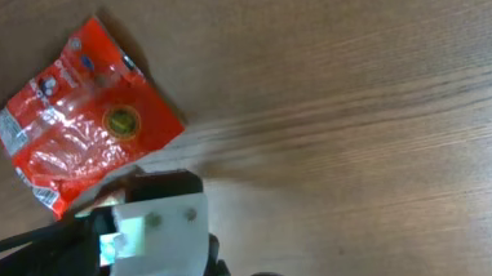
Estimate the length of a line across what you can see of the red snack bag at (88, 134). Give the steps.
Physical size: about 10.0 cm
Edges: (41, 73), (115, 168)
Apparent size = sqrt((115 - 41)^2 + (168 - 73)^2) = 120 px
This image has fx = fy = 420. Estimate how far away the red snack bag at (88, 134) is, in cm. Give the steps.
Distance from the camera = focal length * physical size / apparent size = 420 * 10.0 / 120 = 35.0 cm
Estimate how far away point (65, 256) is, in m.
0.08
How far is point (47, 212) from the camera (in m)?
0.42
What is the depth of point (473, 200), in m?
0.33
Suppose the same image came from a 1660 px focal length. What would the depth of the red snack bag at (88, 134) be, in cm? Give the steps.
Distance from the camera = focal length * physical size / apparent size = 1660 * 10.0 / 120 = 138.3 cm
